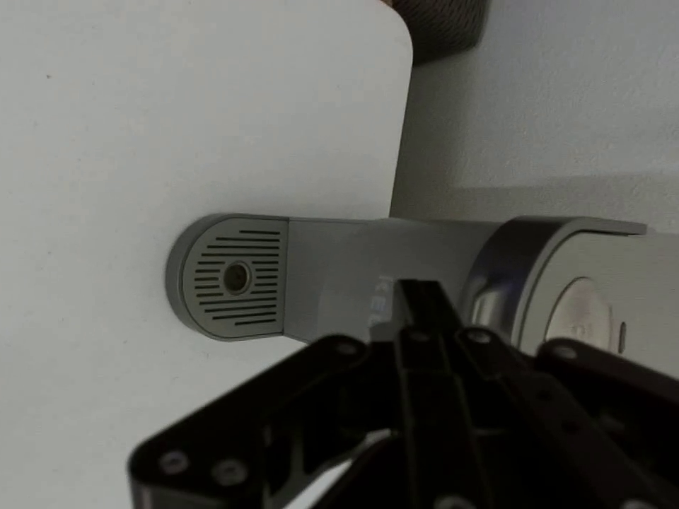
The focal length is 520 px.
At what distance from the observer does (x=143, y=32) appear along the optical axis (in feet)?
1.270

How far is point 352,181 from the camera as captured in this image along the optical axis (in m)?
0.551

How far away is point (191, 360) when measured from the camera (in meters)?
0.438

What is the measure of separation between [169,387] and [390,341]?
341mm

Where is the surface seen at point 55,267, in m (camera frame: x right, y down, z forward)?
(-0.197, 0.009, 0.357)

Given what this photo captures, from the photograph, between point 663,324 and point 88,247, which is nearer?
point 663,324

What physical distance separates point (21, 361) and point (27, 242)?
0.081 meters

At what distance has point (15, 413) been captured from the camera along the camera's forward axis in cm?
34.7

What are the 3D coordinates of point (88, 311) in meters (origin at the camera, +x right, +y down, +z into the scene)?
(-0.183, 0.042, 0.375)

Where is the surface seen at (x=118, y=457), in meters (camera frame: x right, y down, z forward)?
(-0.172, 0.158, 0.401)

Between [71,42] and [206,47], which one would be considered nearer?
[71,42]

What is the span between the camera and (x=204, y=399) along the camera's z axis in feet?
1.475

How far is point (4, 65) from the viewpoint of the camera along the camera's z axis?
1.077 feet

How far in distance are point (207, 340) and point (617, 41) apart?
0.627 metres

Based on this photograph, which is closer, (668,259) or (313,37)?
(668,259)

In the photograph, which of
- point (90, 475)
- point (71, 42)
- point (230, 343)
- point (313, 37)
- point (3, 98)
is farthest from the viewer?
point (313, 37)

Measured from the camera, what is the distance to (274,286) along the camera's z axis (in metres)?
0.468

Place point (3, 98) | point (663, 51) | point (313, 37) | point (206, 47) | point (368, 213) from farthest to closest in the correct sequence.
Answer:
point (663, 51)
point (368, 213)
point (313, 37)
point (206, 47)
point (3, 98)

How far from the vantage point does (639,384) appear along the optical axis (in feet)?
0.357

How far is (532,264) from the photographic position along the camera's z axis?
20.6 cm

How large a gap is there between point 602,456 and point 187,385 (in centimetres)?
40.4

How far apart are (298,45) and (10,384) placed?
36.6 cm

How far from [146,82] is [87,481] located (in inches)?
11.98
